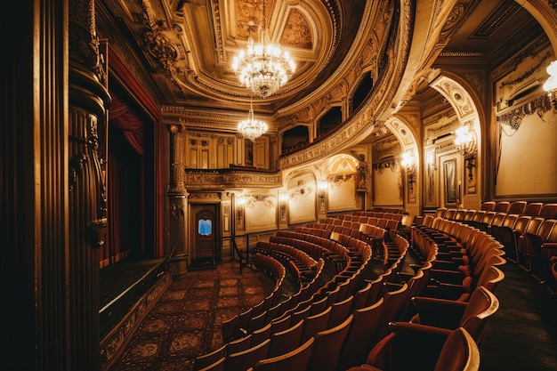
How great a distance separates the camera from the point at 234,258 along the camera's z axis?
609 centimetres

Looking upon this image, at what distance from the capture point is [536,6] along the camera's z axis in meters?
2.26

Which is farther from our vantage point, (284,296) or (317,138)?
(317,138)

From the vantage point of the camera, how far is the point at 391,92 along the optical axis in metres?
3.00

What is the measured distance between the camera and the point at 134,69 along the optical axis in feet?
11.0

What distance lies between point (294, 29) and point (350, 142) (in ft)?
7.06

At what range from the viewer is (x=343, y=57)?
16.0 ft

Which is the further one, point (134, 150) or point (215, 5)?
point (134, 150)

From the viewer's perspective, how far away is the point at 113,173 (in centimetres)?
367

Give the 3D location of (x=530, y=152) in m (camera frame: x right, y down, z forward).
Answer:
(3.14, -0.41, 3.16)

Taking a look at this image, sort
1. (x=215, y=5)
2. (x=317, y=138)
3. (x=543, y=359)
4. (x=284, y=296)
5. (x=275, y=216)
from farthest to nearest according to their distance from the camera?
(x=275, y=216) > (x=317, y=138) > (x=215, y=5) > (x=284, y=296) > (x=543, y=359)

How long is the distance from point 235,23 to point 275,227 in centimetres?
472

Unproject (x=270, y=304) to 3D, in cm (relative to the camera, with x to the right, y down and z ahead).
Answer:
(-8, 108, 229)

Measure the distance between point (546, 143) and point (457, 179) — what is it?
1675 millimetres

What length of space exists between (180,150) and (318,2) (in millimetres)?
3561

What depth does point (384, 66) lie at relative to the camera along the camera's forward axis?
137 inches

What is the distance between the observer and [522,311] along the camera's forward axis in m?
1.21

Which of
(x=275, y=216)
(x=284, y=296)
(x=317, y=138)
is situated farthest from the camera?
(x=275, y=216)

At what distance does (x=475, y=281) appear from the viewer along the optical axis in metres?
1.51

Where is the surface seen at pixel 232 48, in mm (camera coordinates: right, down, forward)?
(-819, -2449, 4531)

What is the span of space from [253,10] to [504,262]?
14.1 ft

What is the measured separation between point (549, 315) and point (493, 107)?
3.58 metres
